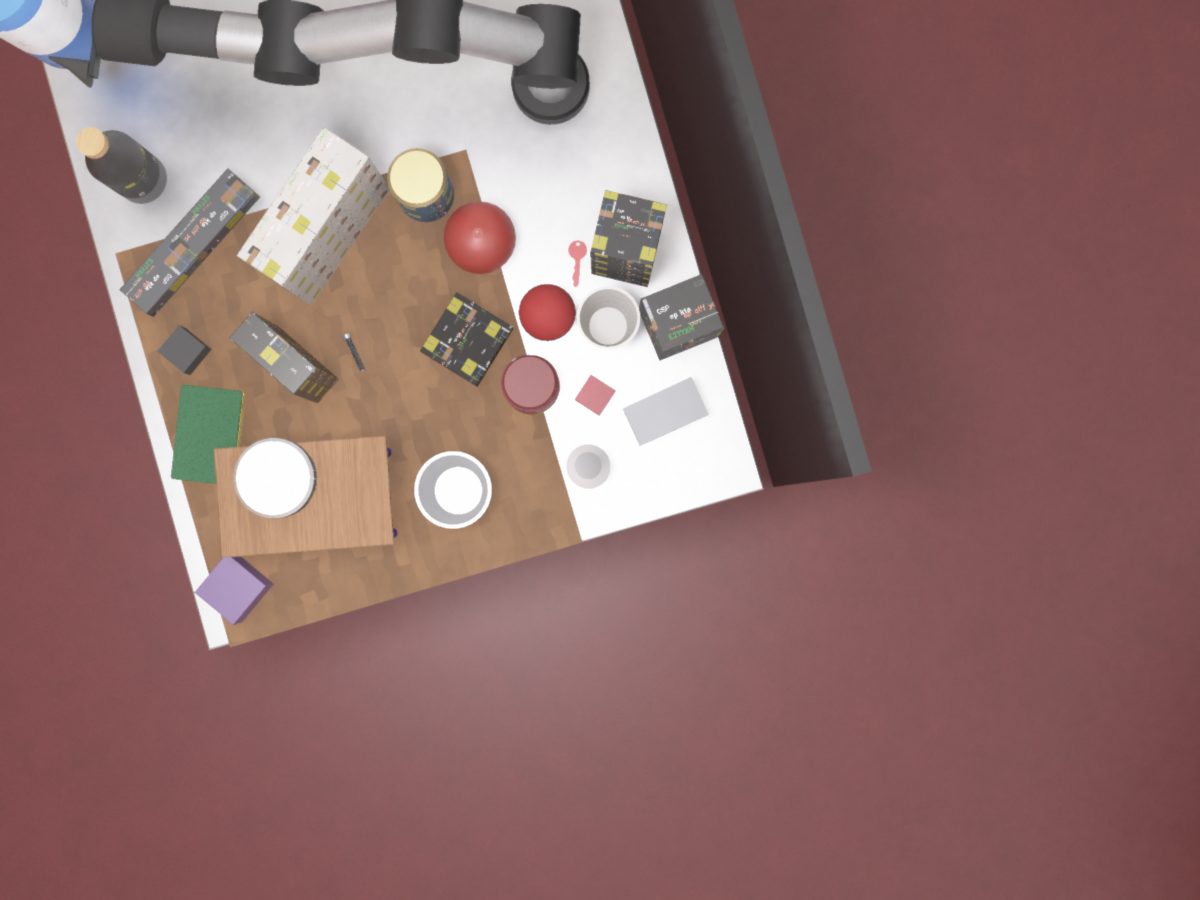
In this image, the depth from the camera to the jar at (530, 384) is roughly 7 feet.
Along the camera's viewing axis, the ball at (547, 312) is 7 feet out.
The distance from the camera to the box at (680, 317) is 7 feet.
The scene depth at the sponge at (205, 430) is 7 feet.
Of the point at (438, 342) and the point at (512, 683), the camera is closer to the point at (438, 342).
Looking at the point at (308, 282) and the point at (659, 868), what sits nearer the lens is the point at (308, 282).
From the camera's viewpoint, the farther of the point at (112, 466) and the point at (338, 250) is the point at (112, 466).
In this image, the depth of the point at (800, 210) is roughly 10 feet.
